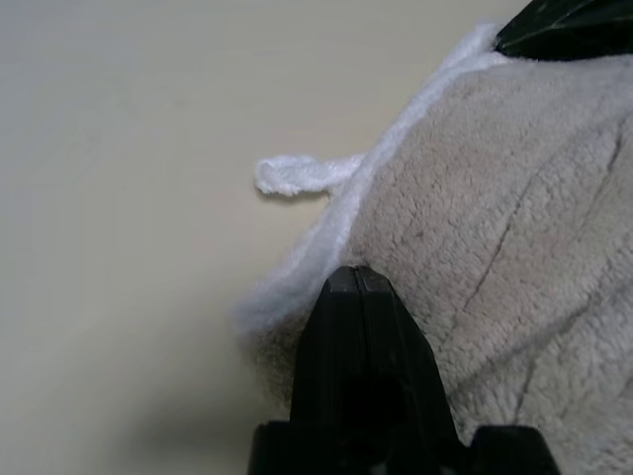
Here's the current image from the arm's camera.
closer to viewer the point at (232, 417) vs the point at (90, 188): the point at (232, 417)
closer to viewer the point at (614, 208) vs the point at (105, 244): the point at (614, 208)
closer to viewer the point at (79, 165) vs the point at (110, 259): the point at (110, 259)
